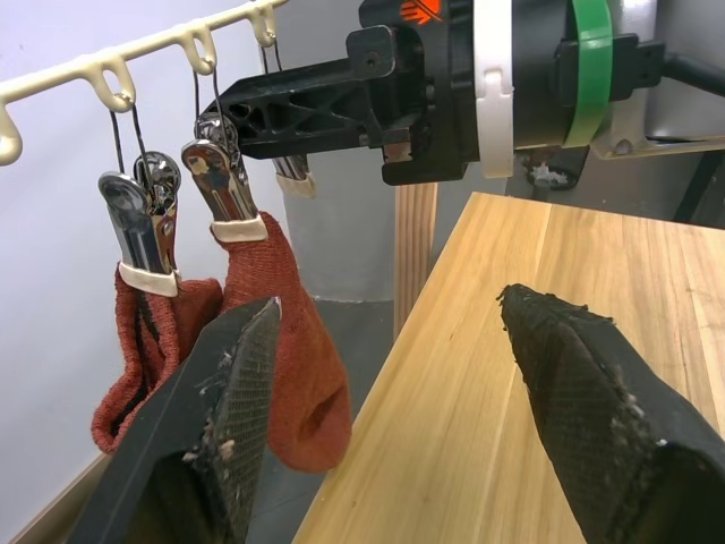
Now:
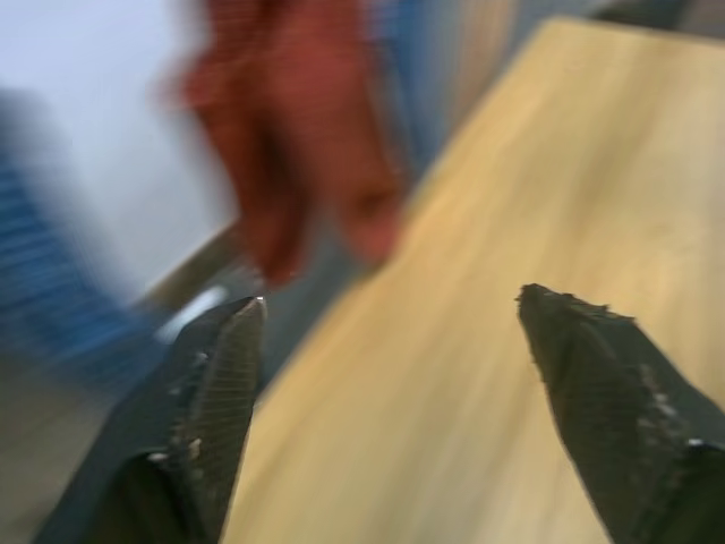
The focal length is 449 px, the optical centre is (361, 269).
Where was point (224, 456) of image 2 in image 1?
on the gripper
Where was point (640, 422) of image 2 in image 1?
on the gripper
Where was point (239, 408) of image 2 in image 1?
on the gripper
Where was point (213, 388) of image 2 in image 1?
on the gripper
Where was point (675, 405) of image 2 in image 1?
on the gripper
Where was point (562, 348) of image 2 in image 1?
on the gripper
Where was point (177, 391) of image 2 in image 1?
on the gripper
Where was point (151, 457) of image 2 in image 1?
on the gripper
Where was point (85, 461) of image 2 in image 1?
on the gripper
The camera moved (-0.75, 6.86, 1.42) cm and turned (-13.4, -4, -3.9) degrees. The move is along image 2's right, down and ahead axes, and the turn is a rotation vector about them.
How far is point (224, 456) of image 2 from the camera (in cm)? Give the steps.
In image 1: it moves with the camera, so can't triangulate
Estimated depth ≈ 7.0 cm
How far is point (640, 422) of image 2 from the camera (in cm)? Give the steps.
In image 1: it moves with the camera, so can't triangulate
Estimated depth ≈ 6.3 cm
